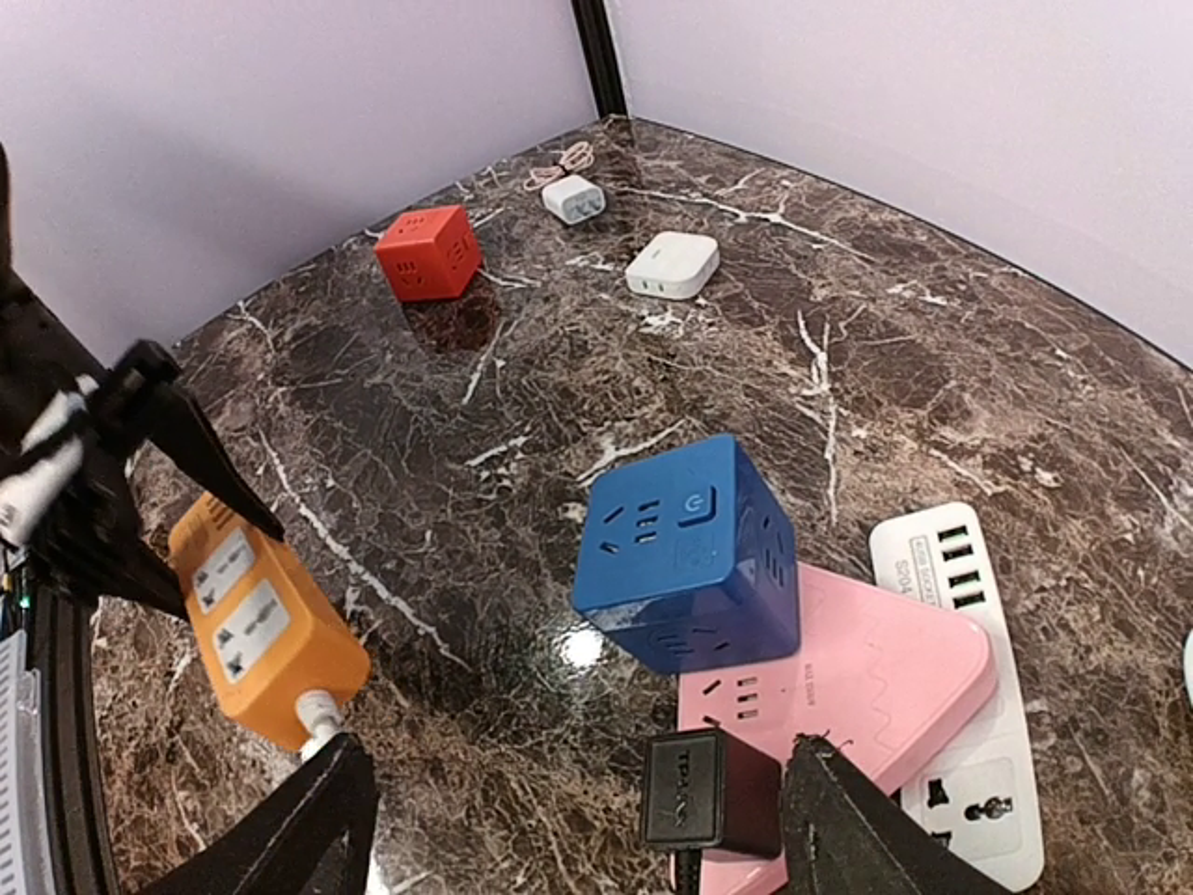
Suppose a laser rangefinder on the camera measures both. Which reflection returns later, the pink socket seen at column 877, row 677 or the white adapter?
the white adapter
If a grayscale depth render shows close things white and distant things black, which would be whiter, the white adapter or the pink socket seen at column 877, row 677?
the pink socket
In the camera's image, would moving the blue cube socket seen at column 688, row 549 straight to the right head it toward the red cube seen at column 425, row 252?
no
Measured horizontally, which is nearer the left border of the photo: the red cube seen at column 425, row 252 or the white power strip?
the red cube
